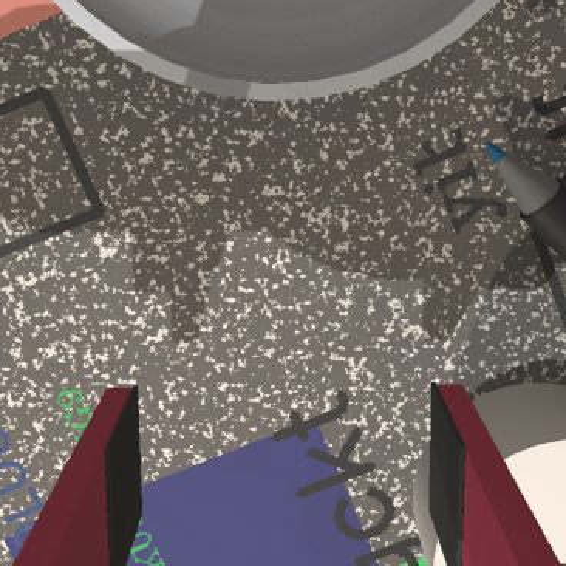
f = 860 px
| fingertips → the spot at pixel (455,73) | 0.086 m |
| the spot at pixel (466,327) height off gripper centerline, wrist view | up 0.004 m |
| gripper approach offset of the spot at pixel (466,327) | 0.051 m |
| required lateral move for the spot at pixel (466,327) | right |
